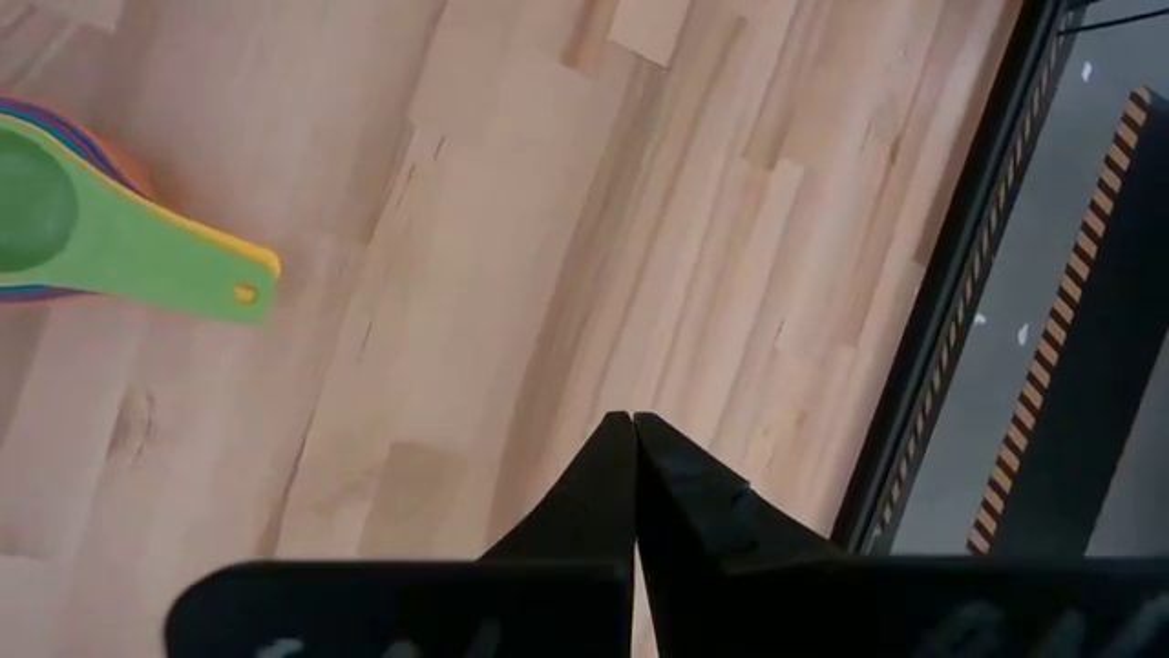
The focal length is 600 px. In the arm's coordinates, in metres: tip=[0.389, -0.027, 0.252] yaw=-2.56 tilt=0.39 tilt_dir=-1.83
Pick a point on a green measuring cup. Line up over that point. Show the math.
Green measuring cup: pixel (92, 238)
Spot straight below the gripper: (468, 321)
Offset right in the image ≈ -0.159 m
Offset up in the image ≈ 0.044 m
Image right, in the arm's axes = (cos(yaw), sin(yaw)) = (cos(-2.56), sin(-2.56)) = (-0.836, -0.549)
Image up, in the arm's axes = (-sin(yaw), cos(yaw)) = (0.549, -0.836)
Move = offset right * image right + offset up * image up = -0.159 * (-0.836, -0.549) + 0.044 * (0.549, -0.836) = (0.157, 0.051) m
New position = tip + move = (0.389, -0.027) + (0.157, 0.051) = (0.546, 0.024) m
Length of the move = sqrt(0.157^2 + 0.051^2) = 0.165 m
Lined up to begin with (within 0.02 m)? 0.165 >= 0.02, so no
